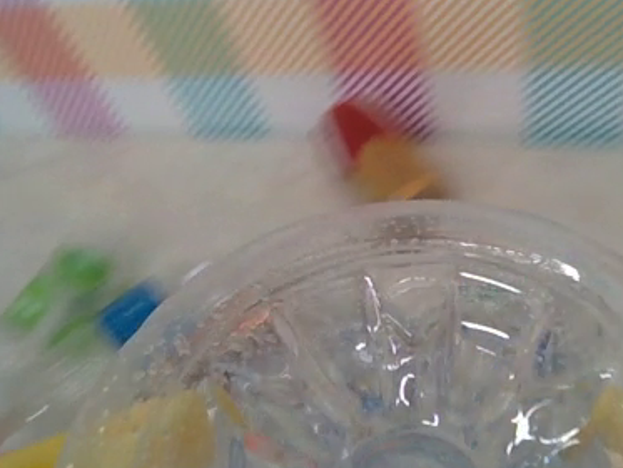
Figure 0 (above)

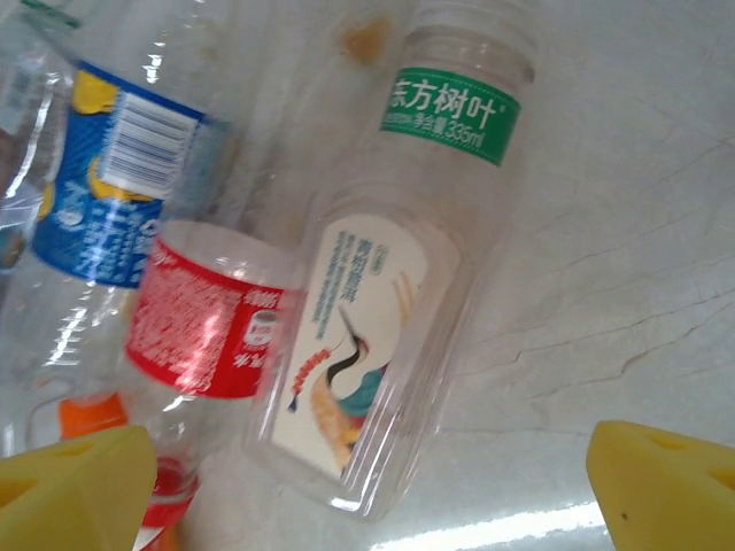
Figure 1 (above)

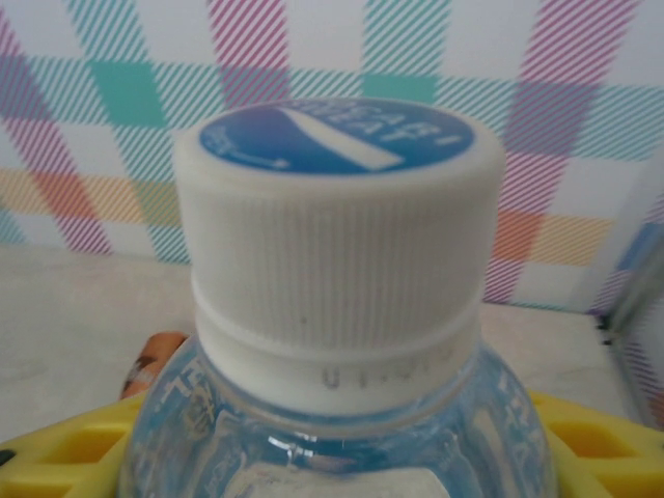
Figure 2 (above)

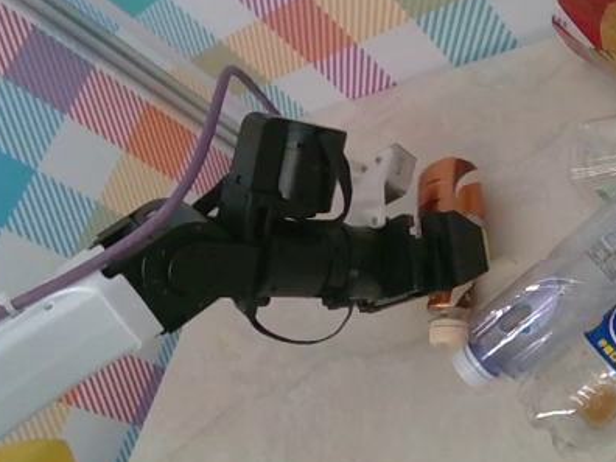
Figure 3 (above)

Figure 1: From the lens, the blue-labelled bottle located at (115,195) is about 6.5 inches away.
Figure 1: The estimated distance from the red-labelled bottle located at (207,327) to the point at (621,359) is 5.6 inches.
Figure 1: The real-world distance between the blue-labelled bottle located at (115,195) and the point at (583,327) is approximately 6.9 inches.
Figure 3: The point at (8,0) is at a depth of 32.6 inches.
